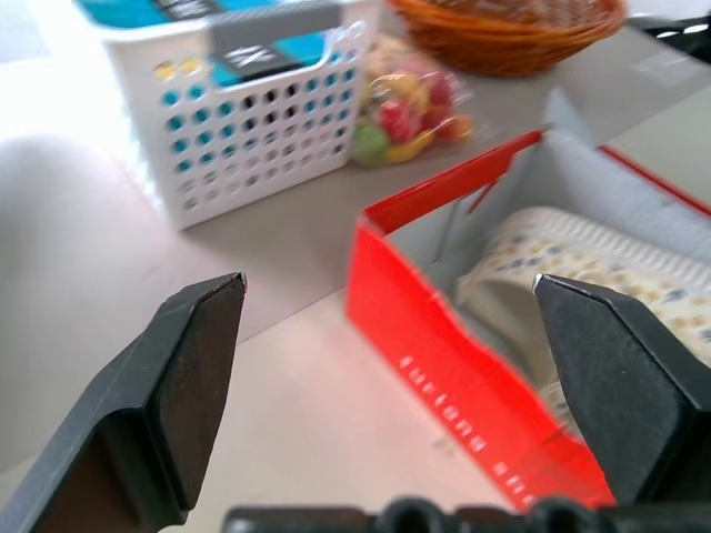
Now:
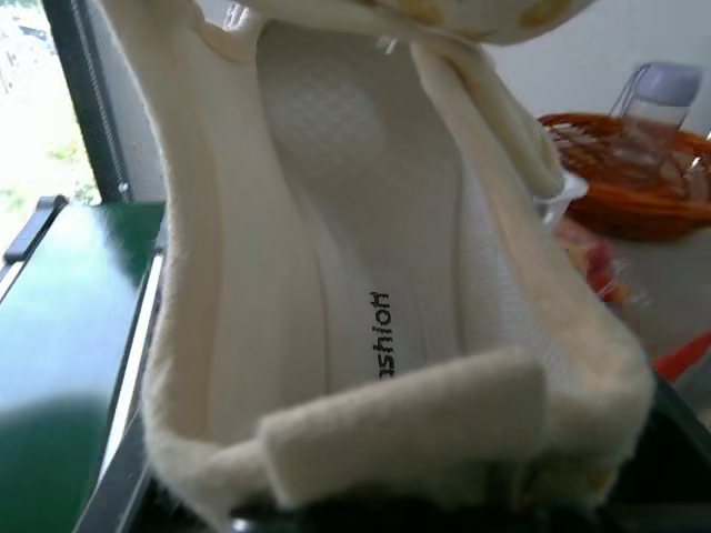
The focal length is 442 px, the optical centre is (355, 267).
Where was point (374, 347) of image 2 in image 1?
out of view
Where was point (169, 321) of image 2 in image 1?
out of view
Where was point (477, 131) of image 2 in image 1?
out of view
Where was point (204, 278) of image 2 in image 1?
out of view
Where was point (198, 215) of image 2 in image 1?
out of view
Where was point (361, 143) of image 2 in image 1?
out of view
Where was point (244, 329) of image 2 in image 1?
out of view
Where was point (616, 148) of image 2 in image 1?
out of view
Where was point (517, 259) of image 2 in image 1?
out of view
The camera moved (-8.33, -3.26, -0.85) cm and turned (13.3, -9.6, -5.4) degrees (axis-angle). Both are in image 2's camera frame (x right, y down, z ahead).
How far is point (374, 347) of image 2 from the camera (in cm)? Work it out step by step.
Match in image 1: out of view, so can't triangulate
Estimated depth ≈ 11.0 cm
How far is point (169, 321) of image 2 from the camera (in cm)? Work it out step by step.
Match in image 1: out of view, so can't triangulate
Estimated depth ≈ 6.7 cm
